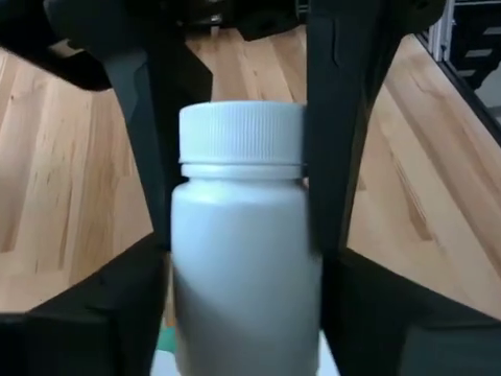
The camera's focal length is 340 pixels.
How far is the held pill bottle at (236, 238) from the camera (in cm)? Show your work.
True size ≈ 3.4 cm
Edge pixels: (171, 238), (309, 238)
Apparent size = 309 − 171 = 138 px
Depth = focal length × true size ÷ apparent size = 340 × 3.4 ÷ 138 = 8.4 cm
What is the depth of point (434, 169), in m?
0.378
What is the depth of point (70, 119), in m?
0.408
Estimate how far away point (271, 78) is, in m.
0.457
